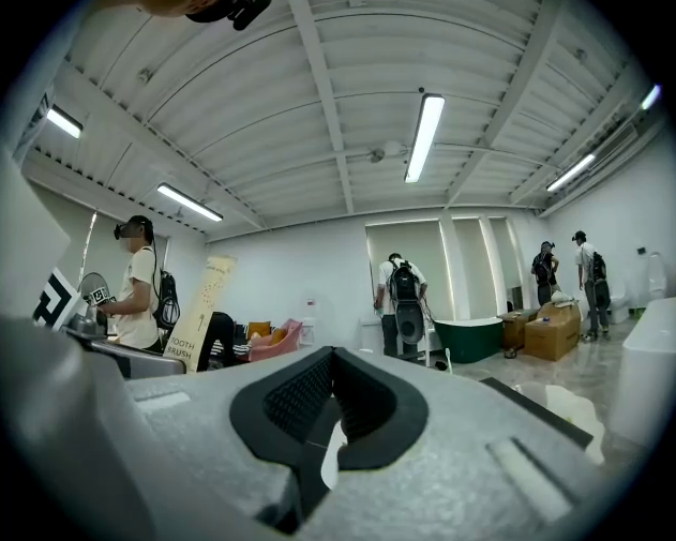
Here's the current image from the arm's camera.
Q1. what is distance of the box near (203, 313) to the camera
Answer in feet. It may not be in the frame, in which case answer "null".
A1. 0.5 feet

